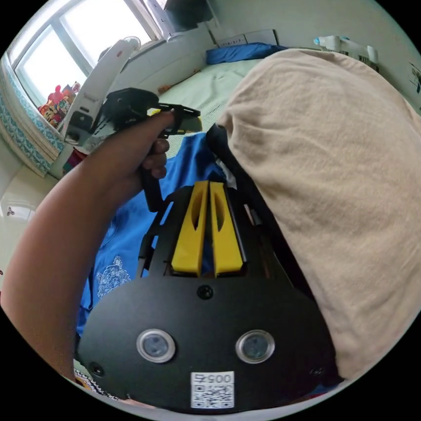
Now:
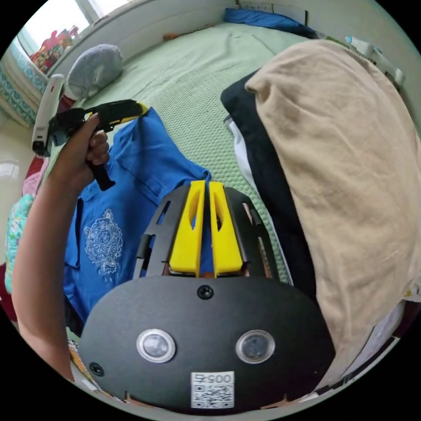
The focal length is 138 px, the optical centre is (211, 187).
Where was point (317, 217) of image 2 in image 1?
[305, 239]
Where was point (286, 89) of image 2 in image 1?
[246, 115]
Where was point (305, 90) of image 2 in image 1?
[265, 109]
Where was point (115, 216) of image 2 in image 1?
[124, 263]
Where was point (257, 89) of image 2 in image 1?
[223, 124]
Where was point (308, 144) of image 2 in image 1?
[277, 163]
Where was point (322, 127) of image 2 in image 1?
[288, 139]
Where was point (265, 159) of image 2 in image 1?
[250, 189]
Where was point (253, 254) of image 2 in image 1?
on the gripper
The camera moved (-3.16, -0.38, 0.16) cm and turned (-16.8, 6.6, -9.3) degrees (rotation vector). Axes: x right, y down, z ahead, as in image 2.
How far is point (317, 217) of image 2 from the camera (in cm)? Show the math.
Same point in image 1: (305, 239)
Lens distortion: too large to triangulate
Estimated depth ≈ 7.8 cm
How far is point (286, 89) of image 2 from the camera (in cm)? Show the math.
Same point in image 1: (246, 115)
Lens distortion: too large to triangulate
Estimated depth ≈ 8.7 cm
